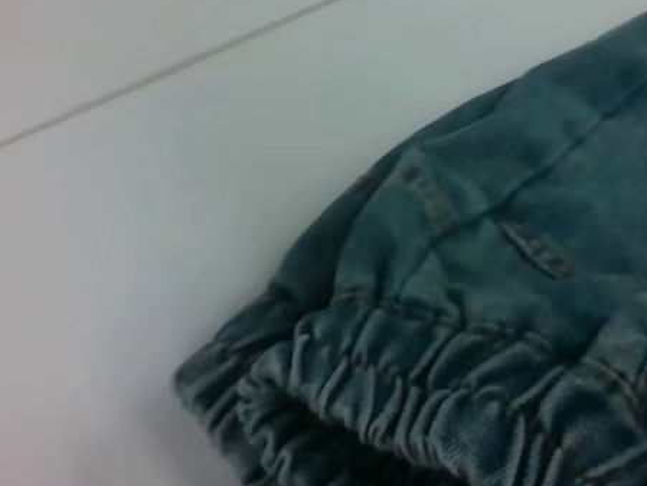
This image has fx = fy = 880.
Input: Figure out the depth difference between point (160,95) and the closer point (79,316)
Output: 6.2 cm
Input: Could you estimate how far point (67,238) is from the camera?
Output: 28.9 cm
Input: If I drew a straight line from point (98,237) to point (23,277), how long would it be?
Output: 2.6 cm
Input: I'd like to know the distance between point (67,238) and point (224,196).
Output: 5.3 cm
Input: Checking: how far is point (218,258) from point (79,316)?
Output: 4.6 cm
